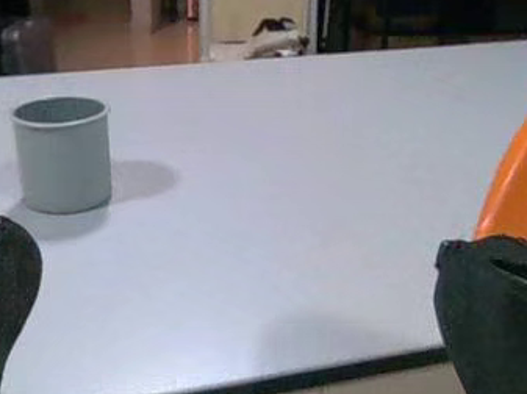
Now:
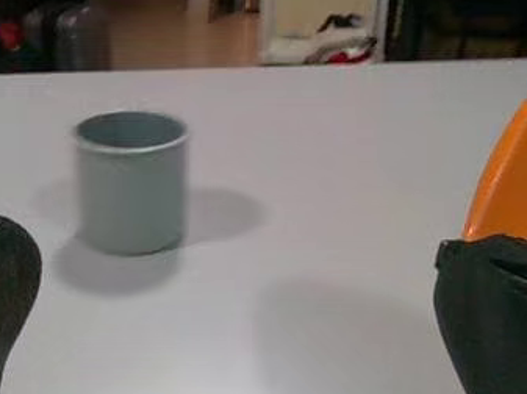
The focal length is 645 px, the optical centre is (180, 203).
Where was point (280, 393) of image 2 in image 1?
[187, 303]
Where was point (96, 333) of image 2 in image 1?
hidden
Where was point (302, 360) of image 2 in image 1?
[206, 280]
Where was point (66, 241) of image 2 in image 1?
[12, 207]
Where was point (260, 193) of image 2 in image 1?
[180, 163]
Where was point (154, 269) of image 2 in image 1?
[87, 224]
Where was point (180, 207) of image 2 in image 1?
[107, 172]
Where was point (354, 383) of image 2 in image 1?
[245, 293]
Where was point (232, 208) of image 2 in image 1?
[155, 176]
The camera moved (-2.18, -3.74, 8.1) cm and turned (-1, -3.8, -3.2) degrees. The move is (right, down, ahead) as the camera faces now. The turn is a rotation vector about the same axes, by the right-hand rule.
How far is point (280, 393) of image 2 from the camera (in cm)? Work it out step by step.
In image 1: (187, 303)
Lens distortion: small
Without the rotation = (187, 303) rotated by (1, 3.8, 3.2) degrees = (224, 293)
Parallax in y = 293 - 393 = -100 px
Pixels from centre = 293 - 203 = 90 px
Depth = (focal length * move down - pixels from centre * move ahead) / parallax = (645 * (-3.74) - 90 * 8.1) / (-100) = (-2412.3 - 729) / (-100) = -3141.3 / (-100) = 31.4 cm
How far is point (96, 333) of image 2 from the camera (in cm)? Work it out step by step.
In image 1: hidden, so can't triangulate
Depth ≈ 35.3 cm
